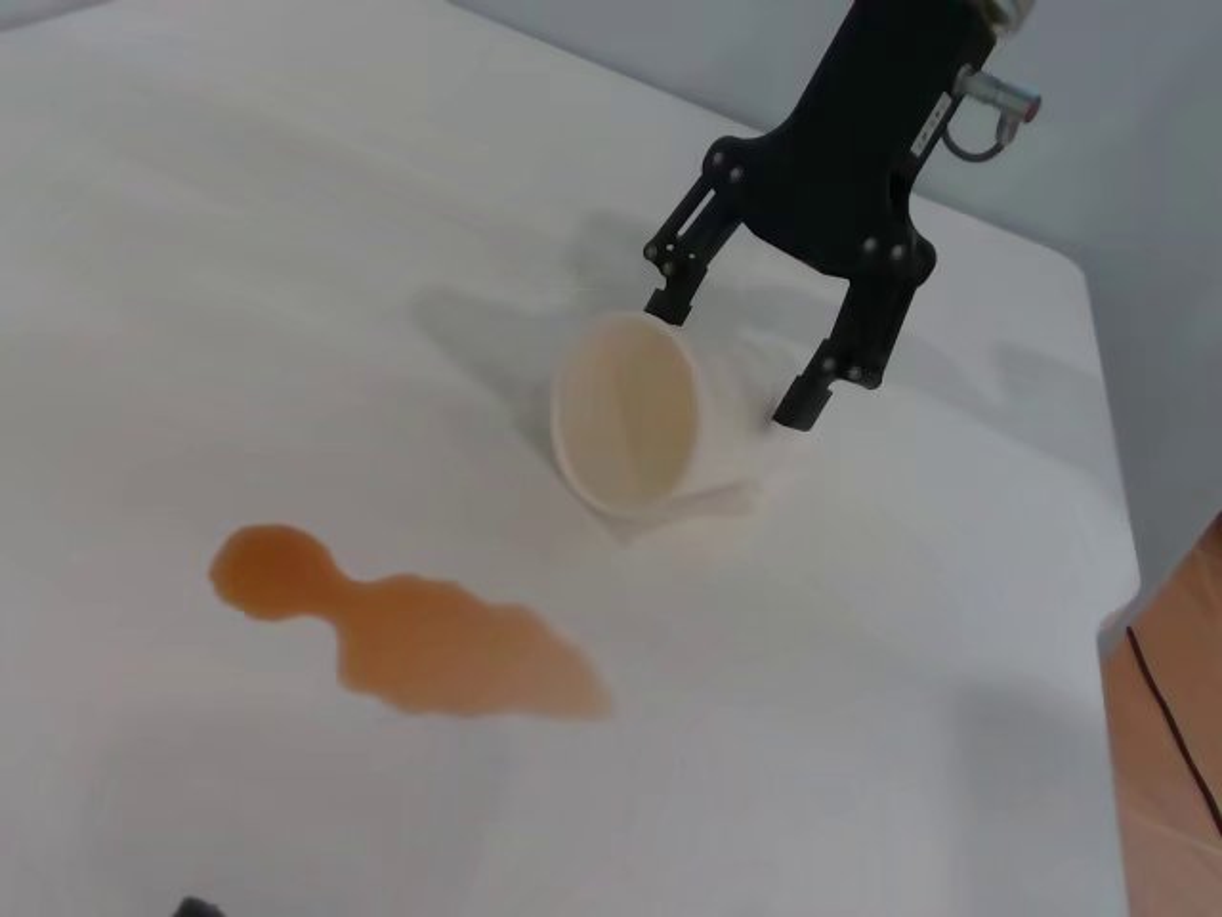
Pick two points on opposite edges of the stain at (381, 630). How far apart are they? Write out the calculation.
Physical span ≈ 12.4 cm
Endpoints: (210, 572), (609, 708)
Span in the image = √((609 - 210)² + (708 - 572)²) = 422 px
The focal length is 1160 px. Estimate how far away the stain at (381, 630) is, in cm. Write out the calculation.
Depth = focal length × physical span / span in the image = 1160 × 12.4 / 422 = 34.1 cm
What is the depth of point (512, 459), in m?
0.43
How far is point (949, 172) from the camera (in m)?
0.82
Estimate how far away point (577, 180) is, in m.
0.66
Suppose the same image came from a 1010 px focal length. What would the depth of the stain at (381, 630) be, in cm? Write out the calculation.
Depth = focal length × physical span / span in the image = 1010 × 12.4 / 422 = 29.7 cm
